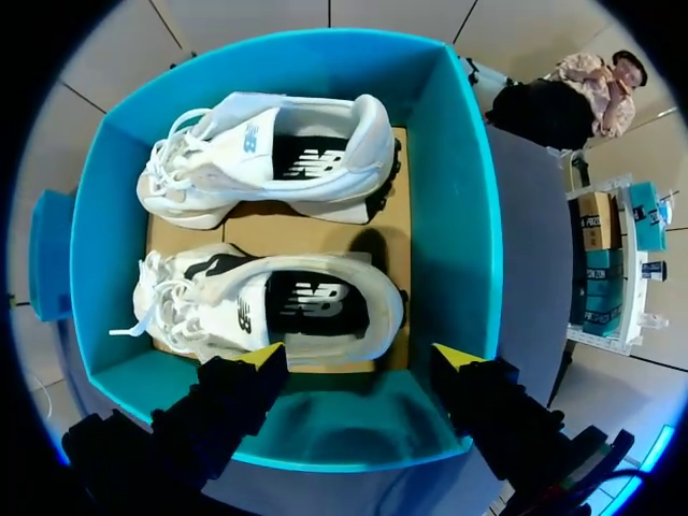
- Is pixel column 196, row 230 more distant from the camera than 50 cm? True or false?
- False.
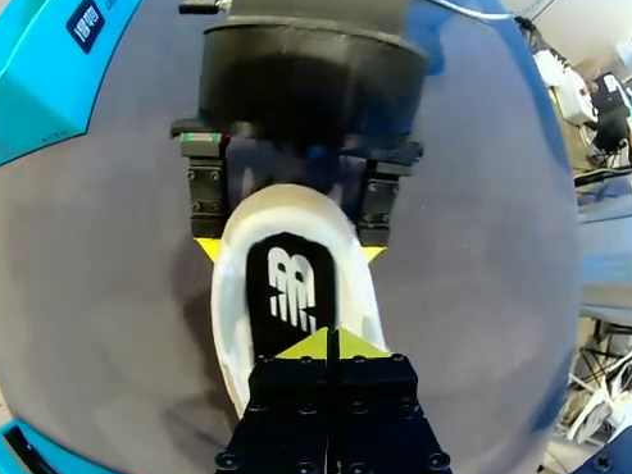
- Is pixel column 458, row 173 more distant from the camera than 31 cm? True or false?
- False.
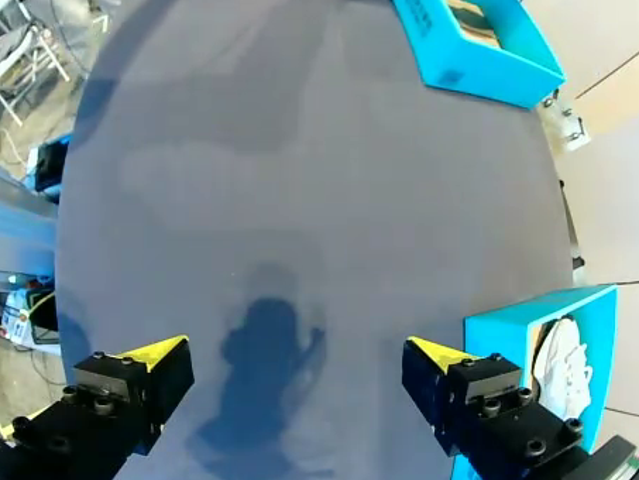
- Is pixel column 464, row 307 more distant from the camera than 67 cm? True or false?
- False.
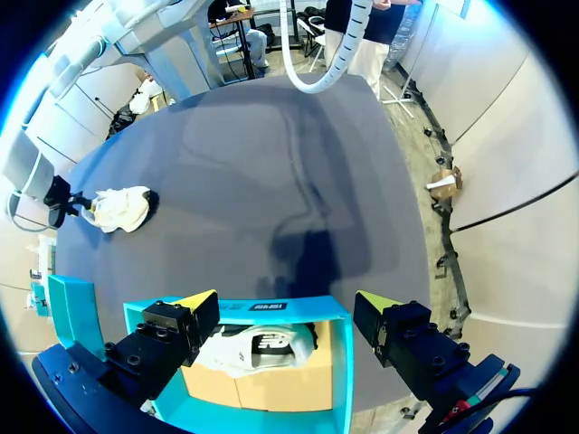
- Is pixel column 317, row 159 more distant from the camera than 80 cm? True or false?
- False.
